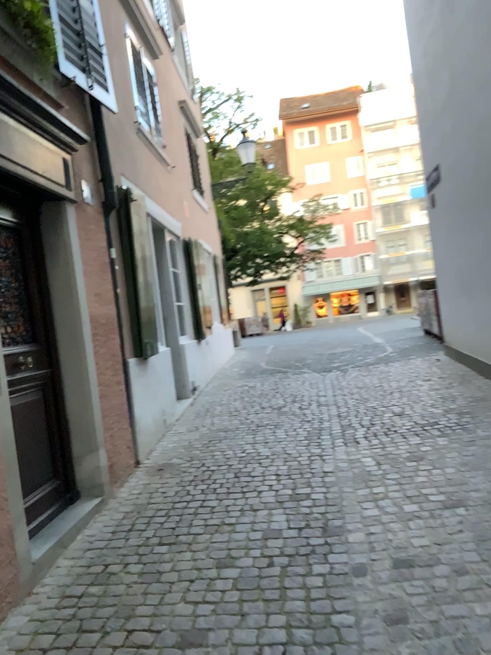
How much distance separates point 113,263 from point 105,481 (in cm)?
171

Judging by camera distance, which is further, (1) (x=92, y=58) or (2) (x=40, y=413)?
(1) (x=92, y=58)

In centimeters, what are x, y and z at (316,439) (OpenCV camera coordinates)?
(59, 93, 471)

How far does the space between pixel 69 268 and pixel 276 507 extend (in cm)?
208

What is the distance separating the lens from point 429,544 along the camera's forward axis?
2.73 m

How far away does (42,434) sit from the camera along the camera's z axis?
348 cm

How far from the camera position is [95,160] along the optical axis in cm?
443

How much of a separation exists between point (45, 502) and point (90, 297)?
4.65ft

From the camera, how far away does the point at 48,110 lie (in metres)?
3.37

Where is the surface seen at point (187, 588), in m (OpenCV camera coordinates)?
(-0.26, 1.19, 2.60)

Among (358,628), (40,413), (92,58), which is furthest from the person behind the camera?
(92,58)

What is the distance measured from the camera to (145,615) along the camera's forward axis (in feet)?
7.99

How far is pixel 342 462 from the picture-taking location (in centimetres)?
406

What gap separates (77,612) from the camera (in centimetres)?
251

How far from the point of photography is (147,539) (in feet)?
10.5

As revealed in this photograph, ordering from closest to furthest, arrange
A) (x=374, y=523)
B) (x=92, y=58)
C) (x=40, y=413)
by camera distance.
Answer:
(x=374, y=523) → (x=40, y=413) → (x=92, y=58)

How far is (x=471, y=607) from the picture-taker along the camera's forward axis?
2.19m

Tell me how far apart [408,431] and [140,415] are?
7.31 feet

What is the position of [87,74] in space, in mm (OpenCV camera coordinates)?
(-1222, -1962, 4355)

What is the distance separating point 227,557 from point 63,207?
2463 mm

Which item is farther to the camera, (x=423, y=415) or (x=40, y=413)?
(x=423, y=415)

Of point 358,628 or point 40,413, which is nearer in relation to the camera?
point 358,628

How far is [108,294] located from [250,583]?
2534 mm
